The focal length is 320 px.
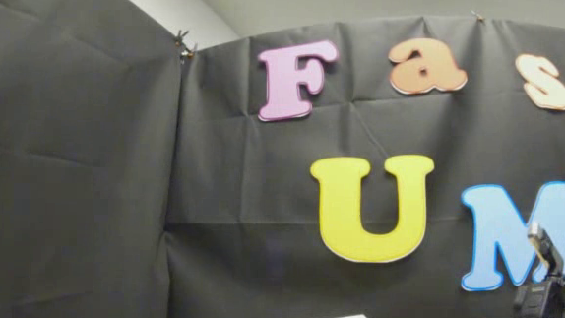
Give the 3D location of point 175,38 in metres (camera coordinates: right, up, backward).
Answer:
(-0.460, 0.639, -1.282)

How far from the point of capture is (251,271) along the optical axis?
90.7 cm

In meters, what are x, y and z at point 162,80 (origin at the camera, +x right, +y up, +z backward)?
(-0.462, 0.372, -1.159)

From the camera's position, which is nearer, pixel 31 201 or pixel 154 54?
pixel 31 201

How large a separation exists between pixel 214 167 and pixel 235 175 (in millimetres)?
93

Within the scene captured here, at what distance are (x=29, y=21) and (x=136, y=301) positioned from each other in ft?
3.37

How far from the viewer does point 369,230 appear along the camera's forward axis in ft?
2.82

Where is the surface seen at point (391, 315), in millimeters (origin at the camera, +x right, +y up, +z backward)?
(316, -474, -733)

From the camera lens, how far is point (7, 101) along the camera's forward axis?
529 millimetres

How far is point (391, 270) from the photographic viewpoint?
0.79 m

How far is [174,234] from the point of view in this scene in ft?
3.41

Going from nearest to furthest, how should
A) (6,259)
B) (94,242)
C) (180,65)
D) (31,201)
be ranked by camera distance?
1. (6,259)
2. (31,201)
3. (94,242)
4. (180,65)

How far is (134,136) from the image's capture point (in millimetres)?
963

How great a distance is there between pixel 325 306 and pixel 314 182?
424 mm

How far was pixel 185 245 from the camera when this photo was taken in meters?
1.01

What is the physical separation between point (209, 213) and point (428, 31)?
3.649ft

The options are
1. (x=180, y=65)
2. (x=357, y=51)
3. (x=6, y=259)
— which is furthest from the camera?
(x=180, y=65)

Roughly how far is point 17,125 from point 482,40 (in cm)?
144.3

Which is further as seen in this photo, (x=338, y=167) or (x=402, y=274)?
(x=338, y=167)

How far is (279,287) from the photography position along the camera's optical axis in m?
0.86

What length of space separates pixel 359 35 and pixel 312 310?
111.2cm

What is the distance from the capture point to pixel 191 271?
960 millimetres
